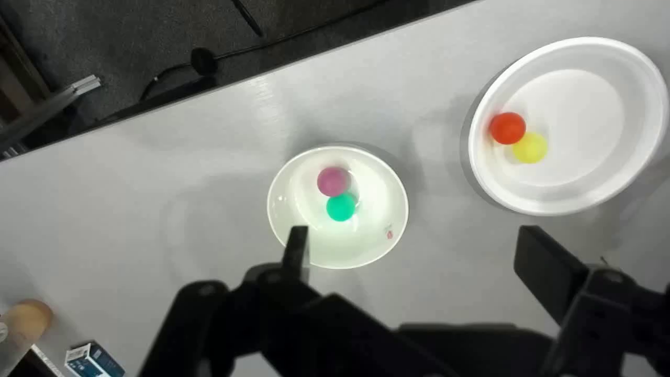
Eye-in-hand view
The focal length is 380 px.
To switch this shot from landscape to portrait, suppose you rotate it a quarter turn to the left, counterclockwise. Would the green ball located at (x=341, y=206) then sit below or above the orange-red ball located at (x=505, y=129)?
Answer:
below
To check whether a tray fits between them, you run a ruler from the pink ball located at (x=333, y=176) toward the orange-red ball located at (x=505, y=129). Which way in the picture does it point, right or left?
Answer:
right
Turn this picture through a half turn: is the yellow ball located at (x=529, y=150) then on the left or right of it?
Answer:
left
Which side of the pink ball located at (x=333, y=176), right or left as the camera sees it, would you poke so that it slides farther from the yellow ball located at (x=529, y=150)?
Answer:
right
